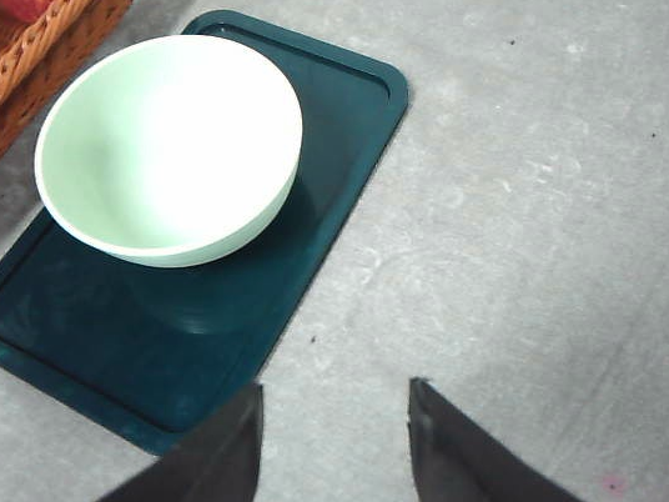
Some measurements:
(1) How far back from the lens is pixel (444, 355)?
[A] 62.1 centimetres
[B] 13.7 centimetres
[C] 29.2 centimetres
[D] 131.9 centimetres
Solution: [C] 29.2 centimetres
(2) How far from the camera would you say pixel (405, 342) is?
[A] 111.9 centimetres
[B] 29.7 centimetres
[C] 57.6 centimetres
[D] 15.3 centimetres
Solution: [B] 29.7 centimetres
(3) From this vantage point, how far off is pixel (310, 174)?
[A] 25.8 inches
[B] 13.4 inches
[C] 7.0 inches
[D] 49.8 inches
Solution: [B] 13.4 inches
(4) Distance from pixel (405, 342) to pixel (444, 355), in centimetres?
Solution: 2.1 centimetres
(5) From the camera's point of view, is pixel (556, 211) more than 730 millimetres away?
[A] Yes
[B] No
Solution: [B] No
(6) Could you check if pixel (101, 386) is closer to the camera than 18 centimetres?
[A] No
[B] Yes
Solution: [A] No
